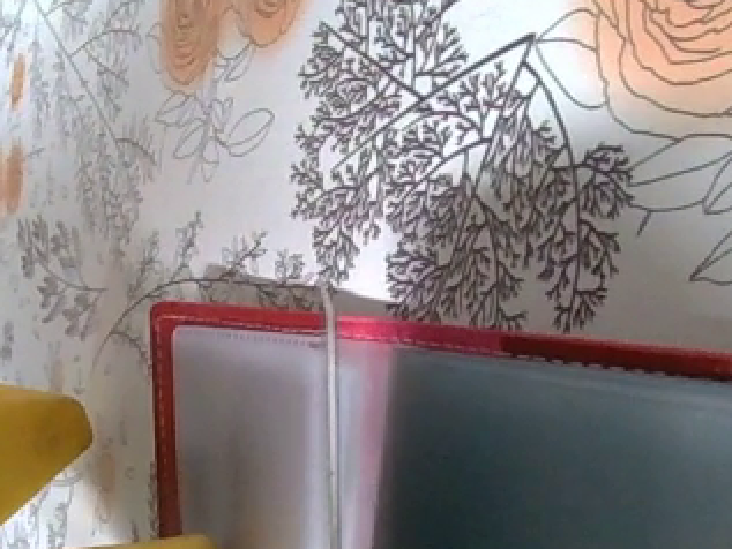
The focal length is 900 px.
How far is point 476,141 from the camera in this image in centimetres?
13.2

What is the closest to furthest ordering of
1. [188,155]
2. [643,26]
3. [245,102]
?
[643,26]
[245,102]
[188,155]

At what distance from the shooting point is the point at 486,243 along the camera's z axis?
5.06 inches

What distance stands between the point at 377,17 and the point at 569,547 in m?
0.095

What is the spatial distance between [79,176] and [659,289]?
0.226m

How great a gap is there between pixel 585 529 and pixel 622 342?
2.3 centimetres

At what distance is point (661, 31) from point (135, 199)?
0.554 ft

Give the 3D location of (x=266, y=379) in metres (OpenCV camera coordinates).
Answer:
(-0.017, 0.018, 0.151)

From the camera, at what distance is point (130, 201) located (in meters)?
0.249

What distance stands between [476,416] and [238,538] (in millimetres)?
72

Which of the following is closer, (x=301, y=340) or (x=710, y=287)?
(x=710, y=287)

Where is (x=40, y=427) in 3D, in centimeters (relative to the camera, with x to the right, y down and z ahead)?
(-9.1, 4.3, 24.4)

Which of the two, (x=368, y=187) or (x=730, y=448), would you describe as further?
(x=368, y=187)

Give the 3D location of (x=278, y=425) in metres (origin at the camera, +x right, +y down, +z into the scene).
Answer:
(-0.015, 0.025, 0.147)

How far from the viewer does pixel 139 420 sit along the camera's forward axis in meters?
0.234

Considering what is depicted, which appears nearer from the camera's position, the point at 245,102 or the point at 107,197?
the point at 245,102

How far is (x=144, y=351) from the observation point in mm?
234

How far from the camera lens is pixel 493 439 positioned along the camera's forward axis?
0.107 metres

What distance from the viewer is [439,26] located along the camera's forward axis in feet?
0.463

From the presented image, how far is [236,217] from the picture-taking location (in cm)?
19.3

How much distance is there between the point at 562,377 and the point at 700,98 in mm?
34

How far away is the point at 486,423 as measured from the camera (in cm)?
10.9

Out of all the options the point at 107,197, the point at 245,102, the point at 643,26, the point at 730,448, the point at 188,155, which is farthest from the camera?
the point at 107,197
